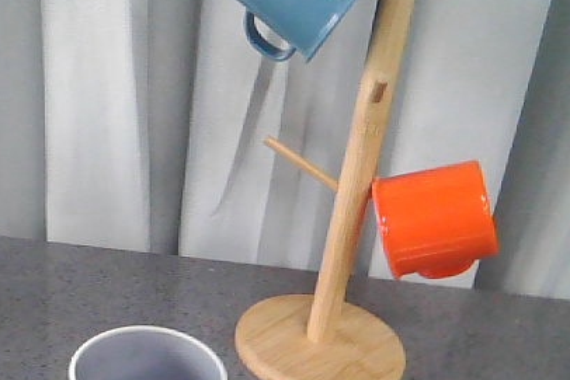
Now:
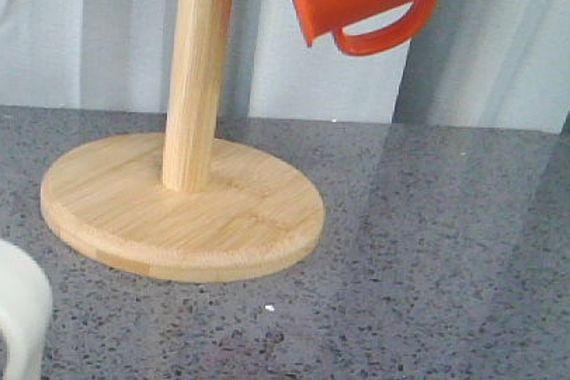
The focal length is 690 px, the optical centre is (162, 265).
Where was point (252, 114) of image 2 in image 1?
[371, 274]
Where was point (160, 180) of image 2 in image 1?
[306, 334]
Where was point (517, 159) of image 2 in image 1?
[557, 328]
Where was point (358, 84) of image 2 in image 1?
hidden
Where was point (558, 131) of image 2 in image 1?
out of view
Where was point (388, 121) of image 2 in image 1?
[469, 287]
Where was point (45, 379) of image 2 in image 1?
out of view
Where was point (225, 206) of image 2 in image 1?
[343, 357]
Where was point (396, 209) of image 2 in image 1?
[455, 364]
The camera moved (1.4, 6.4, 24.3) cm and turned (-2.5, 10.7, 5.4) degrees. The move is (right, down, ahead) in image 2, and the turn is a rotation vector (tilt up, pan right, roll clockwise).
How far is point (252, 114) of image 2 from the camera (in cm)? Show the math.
Match in image 1: (371, 274)
Lens distortion: small
With the camera's turn undone = (371, 274) rotated by (2.5, -10.7, -5.4) degrees = (235, 231)
Parallax in y = 231 - 114 = 117 px
Pixels from centre = 231 - 265 = -34 px
Depth = (focal length · move down - pixels from centre · move ahead) / parallax = (690 · 6.4 - (-34) · 24.3) / 117 = (4416 - (-826.2)) / 117 = 5242.2 / 117 = 44.8 cm
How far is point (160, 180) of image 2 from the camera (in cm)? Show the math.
Match in image 1: (306, 334)
Lens distortion: small
With the camera's turn undone = (306, 334) rotated by (2.5, -10.7, -5.4) degrees = (179, 295)
Parallax in y = 295 - 180 = 115 px
Pixels from centre = 295 - 265 = 30 px
Depth = (focal length · move down - pixels from centre · move ahead) / parallax = (690 · 6.4 - 30 · 24.3) / 115 = (4416 - 729) / 115 = 3687 / 115 = 32.1 cm
